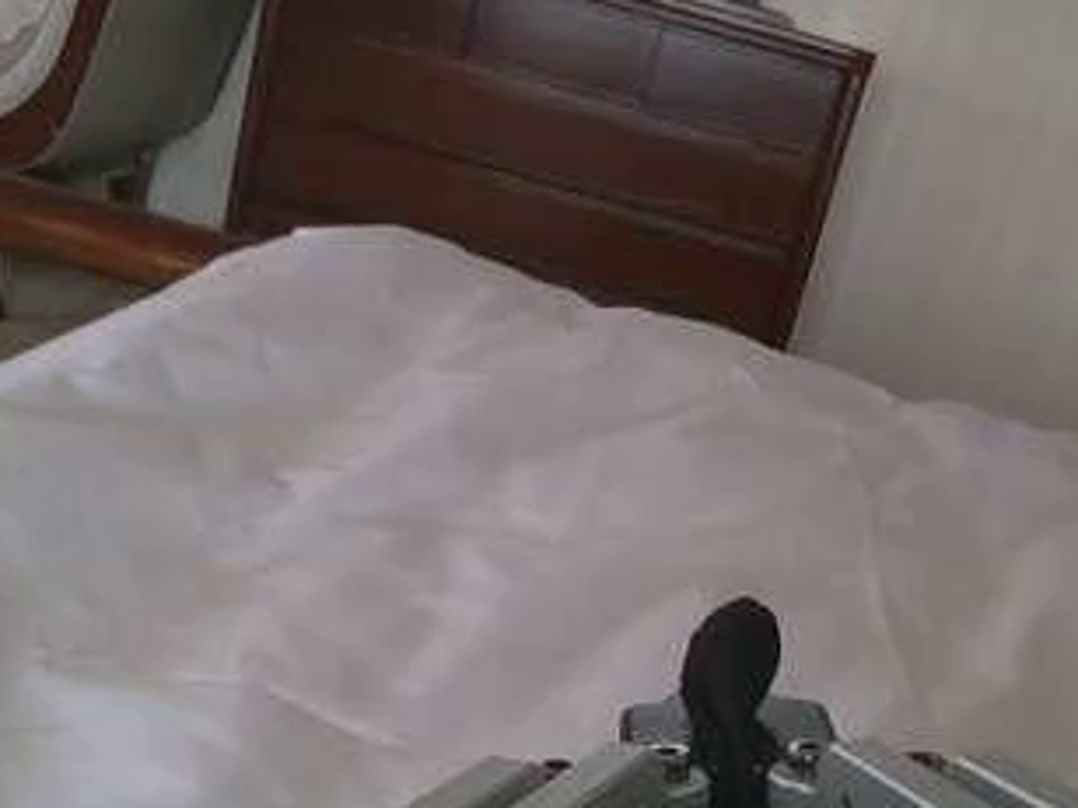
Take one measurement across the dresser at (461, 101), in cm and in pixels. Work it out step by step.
Physical size ≈ 114.6 cm
Opposite edges: (256, 58), (835, 179)
Size in pixels = sqrt((835 - 256)^2 + (179 - 58)^2) = 592 px
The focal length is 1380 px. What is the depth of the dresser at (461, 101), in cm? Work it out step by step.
Depth = focal length * physical size / size in pixels = 1380 * 114.6 / 592 = 267.1 cm
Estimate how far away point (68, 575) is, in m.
0.548
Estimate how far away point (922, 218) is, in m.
3.146
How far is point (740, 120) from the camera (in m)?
2.648
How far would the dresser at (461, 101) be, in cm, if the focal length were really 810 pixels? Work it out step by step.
Depth = focal length * physical size / size in pixels = 810 * 114.6 / 592 = 156.8 cm
